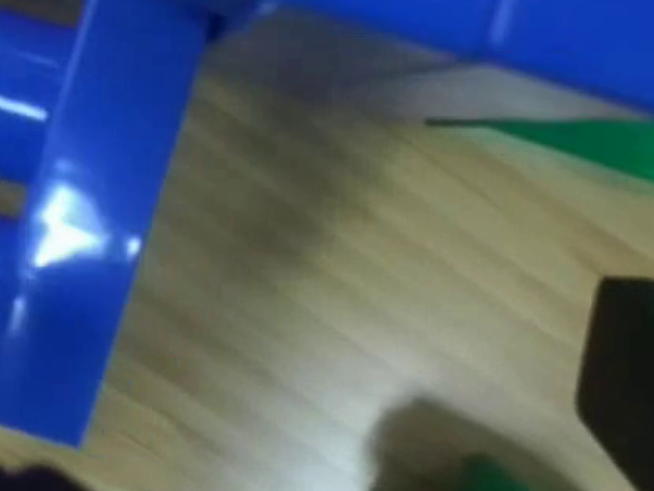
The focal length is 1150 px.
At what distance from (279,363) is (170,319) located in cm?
2.4

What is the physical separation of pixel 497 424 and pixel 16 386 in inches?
4.62

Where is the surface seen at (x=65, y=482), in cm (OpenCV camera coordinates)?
(-2.2, 2.0, 9.6)

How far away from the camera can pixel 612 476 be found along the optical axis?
261 millimetres

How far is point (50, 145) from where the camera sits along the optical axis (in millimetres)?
162

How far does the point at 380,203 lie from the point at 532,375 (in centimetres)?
4.8

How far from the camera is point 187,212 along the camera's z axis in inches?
8.99

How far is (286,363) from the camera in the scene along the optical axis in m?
0.239

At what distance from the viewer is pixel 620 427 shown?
0.541 feet

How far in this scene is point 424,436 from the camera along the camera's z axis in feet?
0.818

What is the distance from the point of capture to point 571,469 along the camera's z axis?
0.848 feet

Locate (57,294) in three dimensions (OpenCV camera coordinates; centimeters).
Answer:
(-3.9, 0.7, 16.6)

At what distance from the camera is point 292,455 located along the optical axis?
24.3 cm

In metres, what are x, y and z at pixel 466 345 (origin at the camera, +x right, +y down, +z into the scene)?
(0.027, 0.020, 0.248)

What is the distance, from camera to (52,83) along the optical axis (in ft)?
0.539
